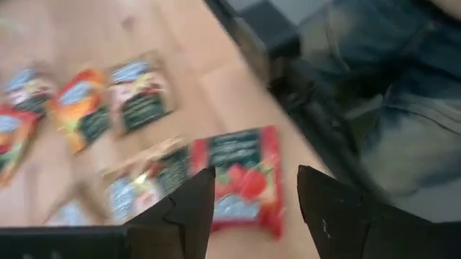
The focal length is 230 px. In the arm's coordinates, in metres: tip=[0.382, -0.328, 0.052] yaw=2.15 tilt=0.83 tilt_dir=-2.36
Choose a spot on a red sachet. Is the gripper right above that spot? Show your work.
Red sachet: at (241, 176)
Going straight down, the gripper lands at: (264, 193)
Error right in the picture ≈ -0.015 m
Error up in the picture ≈ 0.013 m
Picture right, in the arm's axes = (cos(yaw), sin(yaw)) = (cos(2.15), sin(2.15)) = (-0.547, 0.837)
Picture up, in the arm's axes = (-sin(yaw), cos(yaw)) = (-0.837, -0.547)
Move = error right × picture right + error up × picture up = -0.015 × (-0.547, 0.837) + 0.013 × (-0.837, -0.547) = (-0.003, -0.020) m
Goal = tip + move = (0.382, -0.328) + (-0.003, -0.020) = (0.379, -0.348) m
Distance to move = √((-0.003)² + (-0.020)²) = 0.02022 m
Lined up (within 0.02 m)? 0.02022 ≥ 0.02, so no
